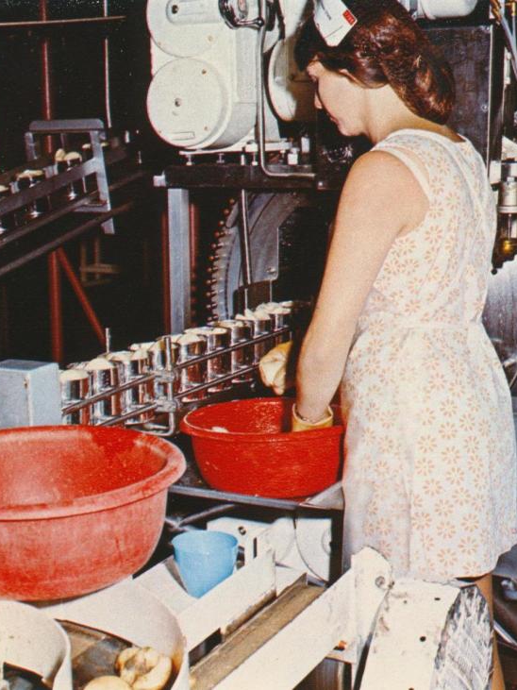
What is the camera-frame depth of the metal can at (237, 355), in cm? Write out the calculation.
Edges: (232, 318), (248, 381)
True size parallel to the image plane ≈ 21.1 cm
Size in pixels = sqrt((248 - 232)^2 + (381 - 318)^2) = 65 px
Focal length ≈ 880 px
Distance from the camera = focal length * true size / size in pixels = 880 * 21.1 / 65 = 285.7 cm
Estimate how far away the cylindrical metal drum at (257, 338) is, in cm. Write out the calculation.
Edges: (244, 311), (257, 363)
True size parallel to the image plane ≈ 18.2 cm
Size in pixels = sqrt((257 - 244)^2 + (363 - 311)^2) = 54 px
Distance from the camera = focal length * true size / size in pixels = 880 * 18.2 / 54 = 296.6 cm
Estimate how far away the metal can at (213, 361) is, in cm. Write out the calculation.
Edges: (203, 326), (226, 389)
True size parallel to the image plane ≈ 20.7 cm
Size in pixels = sqrt((226 - 203)^2 + (389 - 326)^2) = 67 px
Distance from the camera = focal length * true size / size in pixels = 880 * 20.7 / 67 = 271.9 cm
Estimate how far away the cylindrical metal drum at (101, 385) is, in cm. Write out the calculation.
Edges: (99, 357), (110, 419)
True size parallel to the image plane ≈ 16.6 cm
Size in pixels = sqrt((110 - 99)^2 + (419 - 357)^2) = 63 px
Distance from the camera = focal length * true size / size in pixels = 880 * 16.6 / 63 = 231.9 cm
